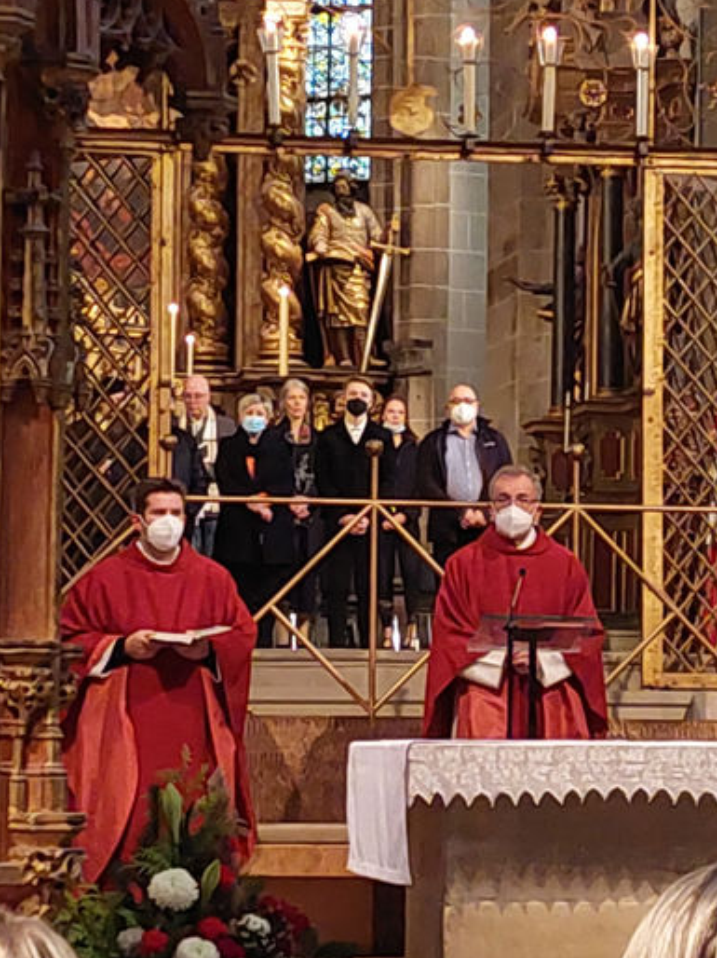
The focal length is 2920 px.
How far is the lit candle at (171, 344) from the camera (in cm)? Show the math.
Opposite edges: (173, 301), (173, 377)
Actual span: about 35.7 cm
Span in the image = 377 - 301 = 76 px
Depth = focal length * actual span / span in the image = 2920 * 35.7 / 76 = 1371.6 cm
